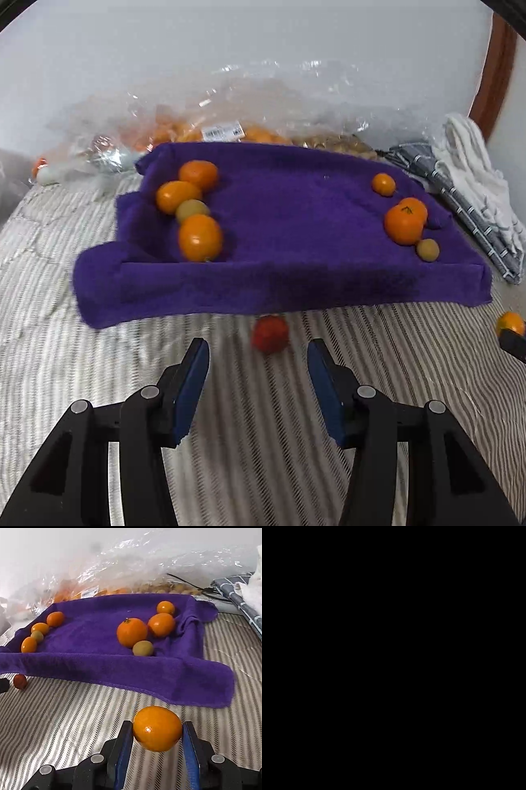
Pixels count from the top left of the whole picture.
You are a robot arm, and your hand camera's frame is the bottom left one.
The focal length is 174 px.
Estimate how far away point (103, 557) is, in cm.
37.0
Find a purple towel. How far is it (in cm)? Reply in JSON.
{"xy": [97, 656], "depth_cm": 17.4}
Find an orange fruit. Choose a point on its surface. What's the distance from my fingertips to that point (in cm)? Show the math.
Where the fingertips would meet: pixel (158, 729), depth ≈ 12.9 cm
Orange fruit: pixel (157, 728), depth ≈ 9.8 cm
Ahead = object depth - fingertip depth = 9.8 - 12.9 = -3.1 cm
Right of the fingertips ≈ -0.1 cm
Down from the fingertips ≈ -0.9 cm
Total distance = √(ahead² + right² + down²) = √((-3.1)² + (-0.1)² + (-0.9)²) = 3.2 cm
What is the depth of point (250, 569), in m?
0.305
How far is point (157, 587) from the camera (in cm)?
36.1
